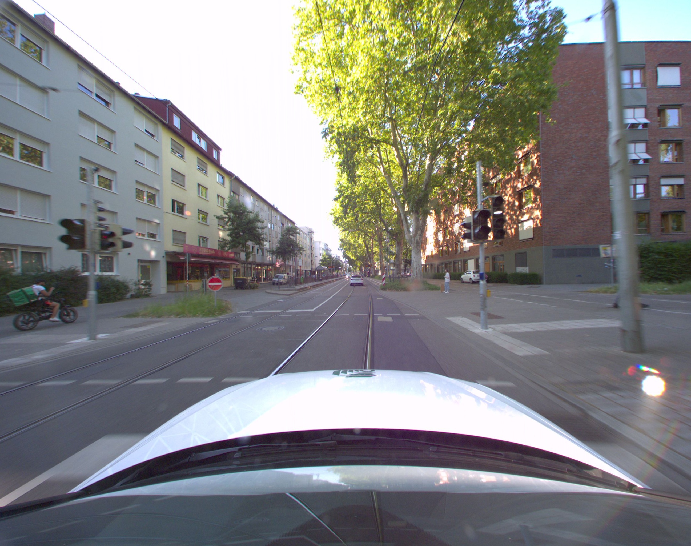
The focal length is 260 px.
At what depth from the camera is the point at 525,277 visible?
22.4 metres

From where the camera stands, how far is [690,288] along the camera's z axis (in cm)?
1184

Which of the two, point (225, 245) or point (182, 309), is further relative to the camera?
point (225, 245)

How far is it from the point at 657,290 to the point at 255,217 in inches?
1235

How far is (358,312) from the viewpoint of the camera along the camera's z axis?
10.3m

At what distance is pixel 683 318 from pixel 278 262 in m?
49.4

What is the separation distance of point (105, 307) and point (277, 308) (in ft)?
32.3

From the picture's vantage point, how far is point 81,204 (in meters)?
15.7

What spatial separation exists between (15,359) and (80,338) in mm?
1886

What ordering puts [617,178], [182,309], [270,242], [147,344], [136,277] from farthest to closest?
1. [270,242]
2. [136,277]
3. [182,309]
4. [147,344]
5. [617,178]

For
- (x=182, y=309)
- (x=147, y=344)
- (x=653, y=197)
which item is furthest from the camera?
(x=653, y=197)

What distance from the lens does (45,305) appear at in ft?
27.7

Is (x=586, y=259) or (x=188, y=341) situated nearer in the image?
(x=188, y=341)

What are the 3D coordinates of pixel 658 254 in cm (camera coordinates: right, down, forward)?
(1712, -94, 1436)

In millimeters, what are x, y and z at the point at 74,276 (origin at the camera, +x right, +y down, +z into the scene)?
(-14732, 235, 13793)

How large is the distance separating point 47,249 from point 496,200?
2162cm

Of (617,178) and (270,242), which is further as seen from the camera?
(270,242)

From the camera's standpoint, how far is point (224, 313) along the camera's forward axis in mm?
11097

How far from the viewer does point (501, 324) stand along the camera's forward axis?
24.3ft

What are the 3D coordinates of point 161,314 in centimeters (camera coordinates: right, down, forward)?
(-750, 168, 1028)

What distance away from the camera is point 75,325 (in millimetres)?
8779

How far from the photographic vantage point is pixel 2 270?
36.4ft

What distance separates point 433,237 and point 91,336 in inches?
2112
